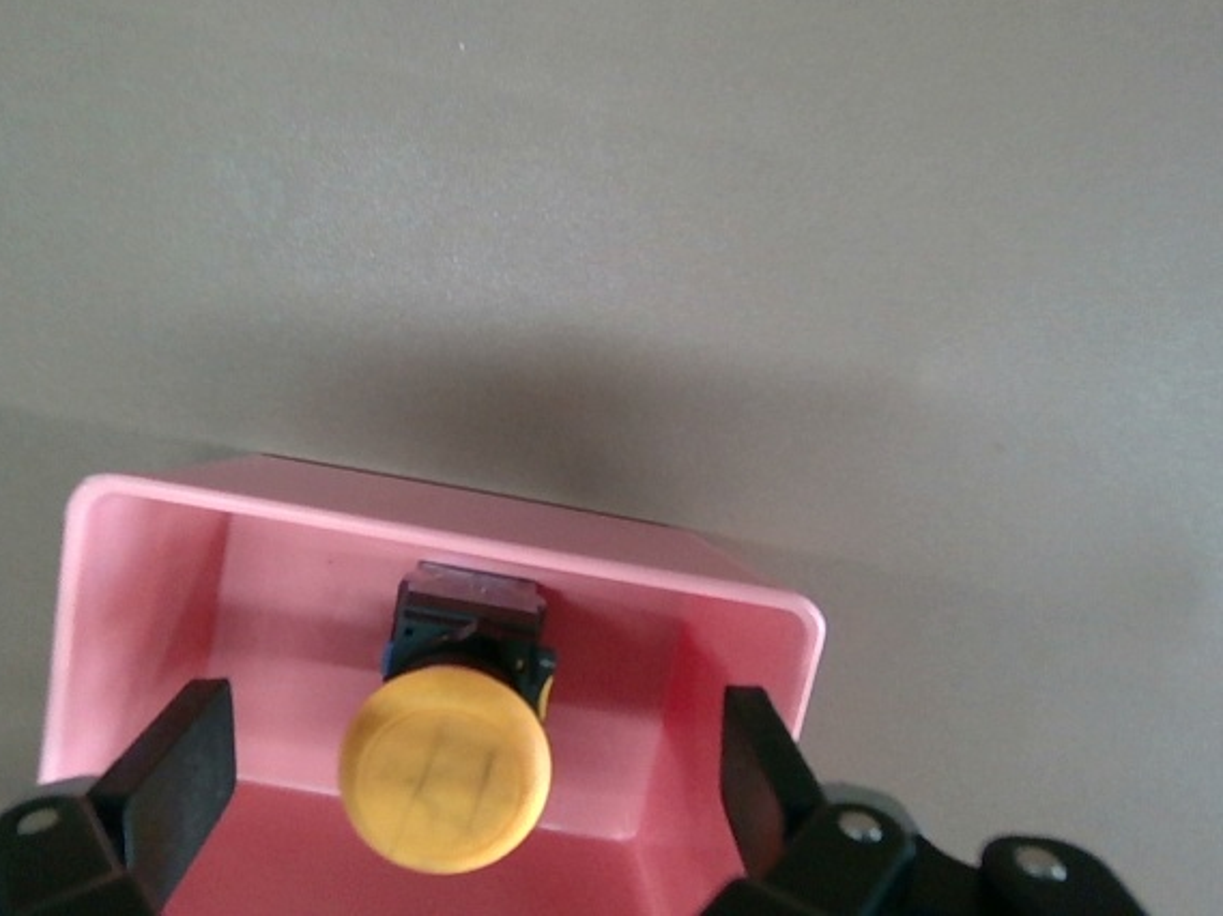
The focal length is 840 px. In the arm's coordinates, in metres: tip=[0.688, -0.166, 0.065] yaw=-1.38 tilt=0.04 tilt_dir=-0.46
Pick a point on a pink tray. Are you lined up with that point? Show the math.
Pink tray: pixel (256, 510)
Spot straight below the gripper: (485, 706)
Offset right in the image ≈ -0.041 m
Offset up in the image ≈ 0.042 m
Image right, in the arm's axes = (cos(yaw), sin(yaw)) = (cos(-1.38), sin(-1.38)) = (0.190, -0.982)
Image up, in the arm's axes = (-sin(yaw), cos(yaw)) = (0.982, 0.190)
Move = offset right · image right + offset up · image up = -0.041 · (0.190, -0.982) + 0.042 · (0.982, 0.190) = (0.033, 0.048) m
Target = tip + move = (0.688, -0.166) + (0.033, 0.048) = (0.721, -0.118) m
Distance to move = √(0.033² + 0.048²) = 0.058 m
Lined up (within 0.02 m)? 0.058 ≥ 0.02, so no
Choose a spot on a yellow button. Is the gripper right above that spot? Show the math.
Yellow button: pixel (445, 766)
Spot straight below the gripper: (485, 706)
Offset right in the image ≈ -0.006 m
Offset up in the image ≈ -0.003 m
Image right, in the arm's axes = (cos(yaw), sin(yaw)) = (cos(-1.38), sin(-1.38)) = (0.190, -0.982)
Image up, in the arm's axes = (-sin(yaw), cos(yaw)) = (0.982, 0.190)
Move = offset right · image right + offset up · image up = -0.006 · (0.190, -0.982) + (-0.003) · (0.982, 0.190) = (-0.004, 0.005) m
Target = tip + move = (0.688, -0.166) + (-0.004, 0.005) = (0.684, -0.161) m
Distance to move = √((-0.004)² + 0.005²) = 0.006 m
Lined up (within 0.02 m)? 0.006 < 0.02, so yes
